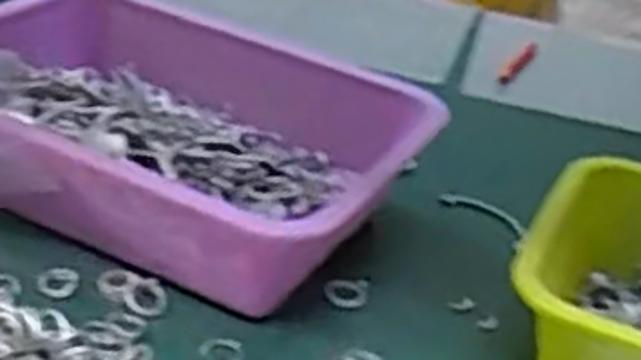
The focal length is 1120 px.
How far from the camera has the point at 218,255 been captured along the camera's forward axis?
0.62m

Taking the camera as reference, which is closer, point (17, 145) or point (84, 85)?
point (17, 145)

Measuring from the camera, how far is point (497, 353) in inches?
24.56

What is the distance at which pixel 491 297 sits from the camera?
660 millimetres

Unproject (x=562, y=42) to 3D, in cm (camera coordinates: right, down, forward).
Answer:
(21.5, -12.3, 101.6)

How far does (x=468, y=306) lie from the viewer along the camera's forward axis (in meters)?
0.65

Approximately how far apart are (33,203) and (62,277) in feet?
0.17

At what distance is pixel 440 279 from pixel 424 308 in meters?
0.03

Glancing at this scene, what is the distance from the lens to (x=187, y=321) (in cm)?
59.8

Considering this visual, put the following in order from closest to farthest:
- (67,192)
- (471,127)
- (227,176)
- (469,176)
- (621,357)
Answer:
1. (621,357)
2. (67,192)
3. (227,176)
4. (469,176)
5. (471,127)

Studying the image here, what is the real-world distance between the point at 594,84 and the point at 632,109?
0.04 meters

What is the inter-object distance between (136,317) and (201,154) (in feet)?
0.43

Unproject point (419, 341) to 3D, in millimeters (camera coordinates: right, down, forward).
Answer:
(53, 87, 616)

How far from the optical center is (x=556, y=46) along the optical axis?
100.9cm

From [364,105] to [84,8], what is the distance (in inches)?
8.28

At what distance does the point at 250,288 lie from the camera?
63.0 centimetres

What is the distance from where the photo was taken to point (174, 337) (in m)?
0.58

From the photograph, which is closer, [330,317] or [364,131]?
[330,317]

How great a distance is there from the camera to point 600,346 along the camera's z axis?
557mm

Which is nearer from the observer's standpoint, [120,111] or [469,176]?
[120,111]

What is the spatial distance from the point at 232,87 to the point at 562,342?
292 mm

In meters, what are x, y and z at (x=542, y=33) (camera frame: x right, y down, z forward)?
(0.201, -0.133, 1.032)

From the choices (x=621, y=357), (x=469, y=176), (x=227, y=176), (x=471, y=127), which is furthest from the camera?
(x=471, y=127)
